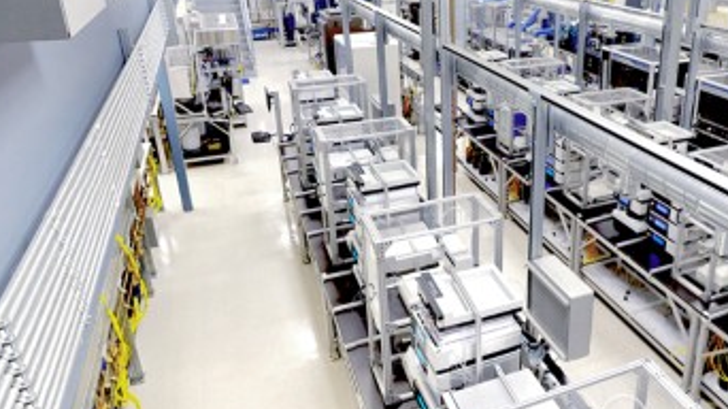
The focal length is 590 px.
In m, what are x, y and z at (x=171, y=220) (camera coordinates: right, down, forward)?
(-2.31, 0.14, 8.35)

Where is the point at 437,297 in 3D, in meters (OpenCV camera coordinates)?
(0.45, 0.50, 3.35)

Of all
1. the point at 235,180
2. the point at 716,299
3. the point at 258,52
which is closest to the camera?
the point at 716,299

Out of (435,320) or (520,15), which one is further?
(520,15)

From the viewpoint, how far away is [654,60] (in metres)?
7.62

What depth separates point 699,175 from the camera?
201 cm

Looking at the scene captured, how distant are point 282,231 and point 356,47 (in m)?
2.64

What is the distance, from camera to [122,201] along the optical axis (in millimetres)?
4839

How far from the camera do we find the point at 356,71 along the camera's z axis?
27.1 ft

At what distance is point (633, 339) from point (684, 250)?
1.07 metres

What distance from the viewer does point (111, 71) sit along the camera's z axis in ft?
17.3

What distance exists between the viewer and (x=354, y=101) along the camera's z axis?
697 centimetres

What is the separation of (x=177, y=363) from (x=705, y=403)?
446cm

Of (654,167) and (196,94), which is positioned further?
(196,94)

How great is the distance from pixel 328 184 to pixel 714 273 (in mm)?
3225

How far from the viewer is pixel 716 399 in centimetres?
425

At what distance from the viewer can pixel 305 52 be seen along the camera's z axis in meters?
16.6

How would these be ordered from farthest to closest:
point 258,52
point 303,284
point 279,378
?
1. point 258,52
2. point 303,284
3. point 279,378

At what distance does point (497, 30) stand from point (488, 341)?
33.8 feet

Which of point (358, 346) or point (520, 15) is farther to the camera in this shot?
point (520, 15)

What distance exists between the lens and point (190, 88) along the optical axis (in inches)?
360

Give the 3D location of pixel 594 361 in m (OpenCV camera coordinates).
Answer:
(2.05, 1.35, 4.98)

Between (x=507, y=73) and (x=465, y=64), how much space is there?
75 centimetres
